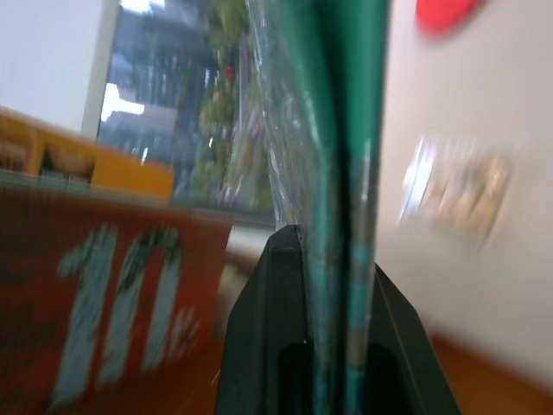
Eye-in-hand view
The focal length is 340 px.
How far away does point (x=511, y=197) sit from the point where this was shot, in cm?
Depth: 32.6cm.
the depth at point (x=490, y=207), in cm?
Looks like 33.9cm.
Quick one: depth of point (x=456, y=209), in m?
Its depth is about 0.367m.
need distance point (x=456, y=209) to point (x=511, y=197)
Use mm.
About 54mm apart.
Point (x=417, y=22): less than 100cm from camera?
yes
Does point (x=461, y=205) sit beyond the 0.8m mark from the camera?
no
